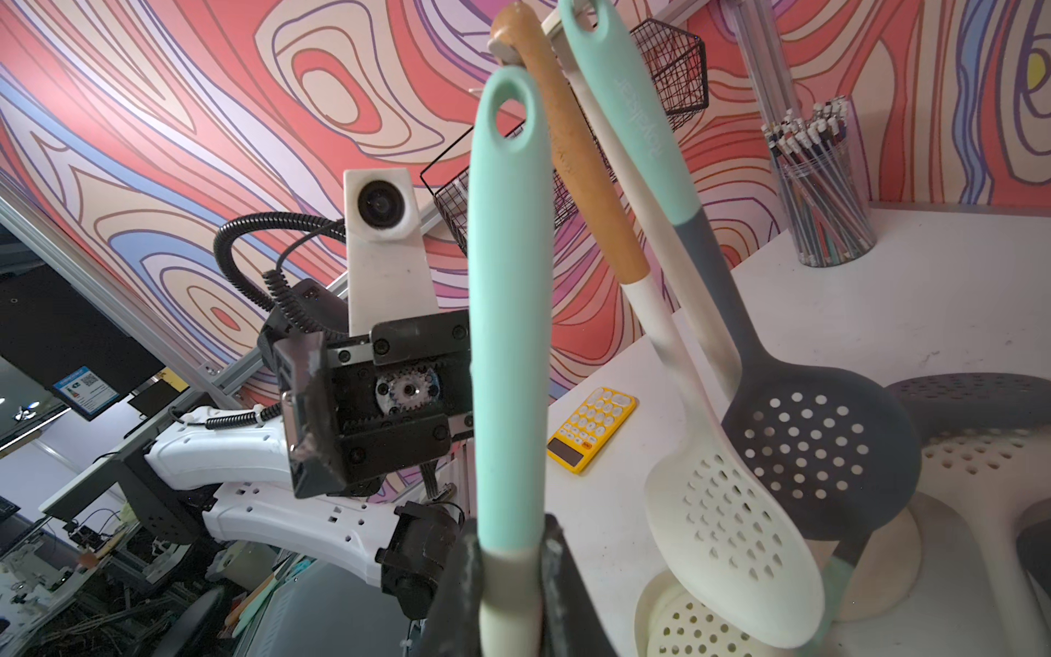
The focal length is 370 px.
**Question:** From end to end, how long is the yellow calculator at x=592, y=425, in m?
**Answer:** 0.137 metres

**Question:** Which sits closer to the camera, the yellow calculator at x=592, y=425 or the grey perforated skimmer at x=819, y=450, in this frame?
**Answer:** the grey perforated skimmer

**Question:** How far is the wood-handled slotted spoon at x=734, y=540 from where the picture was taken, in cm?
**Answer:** 24.0 centimetres

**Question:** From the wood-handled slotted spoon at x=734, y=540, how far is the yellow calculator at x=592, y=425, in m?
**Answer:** 0.307 metres

